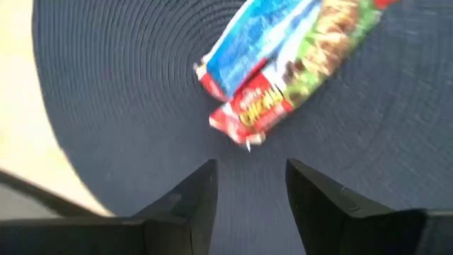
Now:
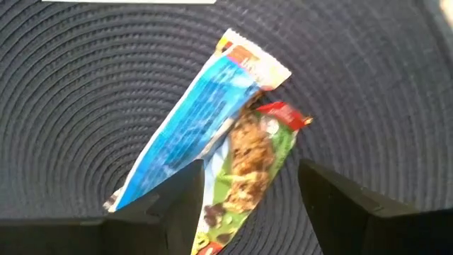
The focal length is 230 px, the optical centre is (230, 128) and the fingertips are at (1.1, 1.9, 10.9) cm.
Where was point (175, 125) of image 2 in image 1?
out of view
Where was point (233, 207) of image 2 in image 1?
[312, 67]
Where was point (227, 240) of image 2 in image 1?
[299, 100]
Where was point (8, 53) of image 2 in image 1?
out of view
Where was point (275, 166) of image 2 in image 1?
[360, 32]
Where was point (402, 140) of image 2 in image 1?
out of view
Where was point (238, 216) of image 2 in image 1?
[313, 77]
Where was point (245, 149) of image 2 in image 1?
[336, 9]
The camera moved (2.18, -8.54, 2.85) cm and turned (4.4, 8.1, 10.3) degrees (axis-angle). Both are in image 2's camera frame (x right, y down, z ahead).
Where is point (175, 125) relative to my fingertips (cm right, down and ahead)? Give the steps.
In image 1: out of view, so can't triangulate
Depth by eye ≈ 11.3 cm
Right of the camera = (x - centre x) × depth / focal length = (175 - 230) × 11.3 / 230 = -2.7 cm
Down from the camera = (y - centre y) × depth / focal length = (125 - 128) × 11.3 / 230 = -0.1 cm
Offset = (right, down, depth) - fingertips = (-2.7, -0.1, 11.3) - (1.1, 1.9, 10.9) = (-3.8, -2.0, 0.4) cm
Would the fingertips close on that exact spot? maybe
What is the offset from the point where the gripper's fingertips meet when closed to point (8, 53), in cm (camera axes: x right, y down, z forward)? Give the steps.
In image 1: out of view, so can't triangulate
Depth by eye ≈ 13.9 cm
Right of the camera ≈ -13.6 cm
Down from the camera ≈ -4.6 cm
Offset = (right, down, depth) - fingertips = (-13.6, -4.6, 13.9) - (1.1, 1.9, 10.9) = (-14.7, -6.5, 3.0) cm
Would the fingertips close on that exact spot? no
